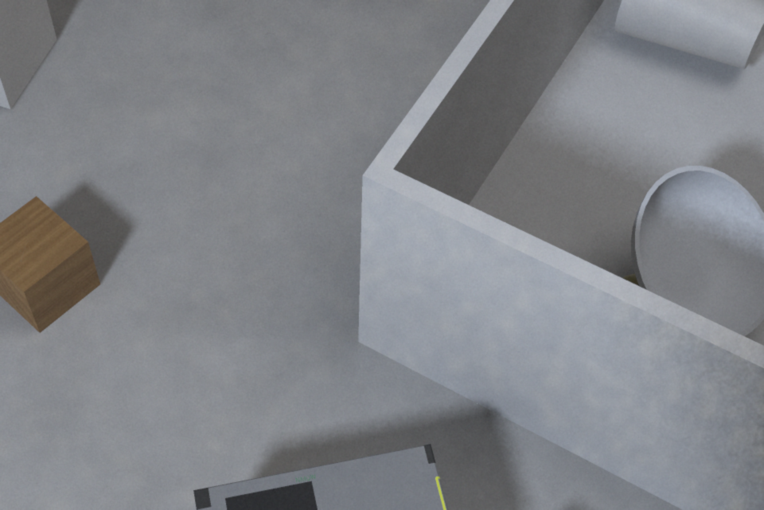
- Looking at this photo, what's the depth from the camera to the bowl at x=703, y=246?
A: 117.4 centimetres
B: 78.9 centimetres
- B
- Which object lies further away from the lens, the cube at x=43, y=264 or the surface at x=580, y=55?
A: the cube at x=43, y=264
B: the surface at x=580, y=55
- B
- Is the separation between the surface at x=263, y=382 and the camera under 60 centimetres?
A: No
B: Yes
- A
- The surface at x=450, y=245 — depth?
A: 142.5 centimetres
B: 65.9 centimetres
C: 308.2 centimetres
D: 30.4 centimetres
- B
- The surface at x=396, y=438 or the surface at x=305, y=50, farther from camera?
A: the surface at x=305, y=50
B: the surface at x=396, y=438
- A
